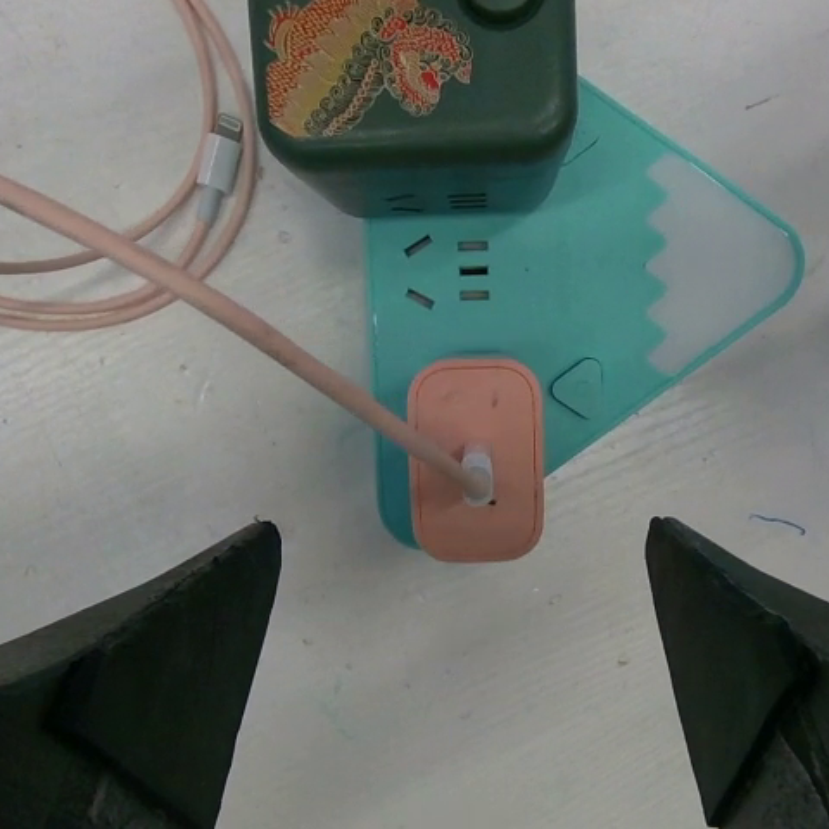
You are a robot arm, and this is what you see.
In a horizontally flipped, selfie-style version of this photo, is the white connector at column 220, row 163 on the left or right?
Right.

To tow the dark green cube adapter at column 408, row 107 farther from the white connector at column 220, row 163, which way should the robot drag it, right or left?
Right.

